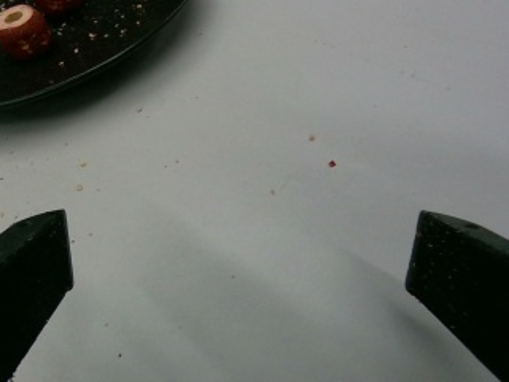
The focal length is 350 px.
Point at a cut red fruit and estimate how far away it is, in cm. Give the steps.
Location: (23, 34)
Edge pixels: (0, 43), (44, 21)
Span in pixels = sqrt((44 - 0)^2 + (43 - 21)^2) = 49 px
Physical span: about 2.7 cm
Depth = focal length * physical span / span in pixels = 350 * 2.7 / 49 = 19.3 cm
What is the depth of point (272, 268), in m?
0.116
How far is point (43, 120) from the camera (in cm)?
18.2
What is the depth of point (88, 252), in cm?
13.2
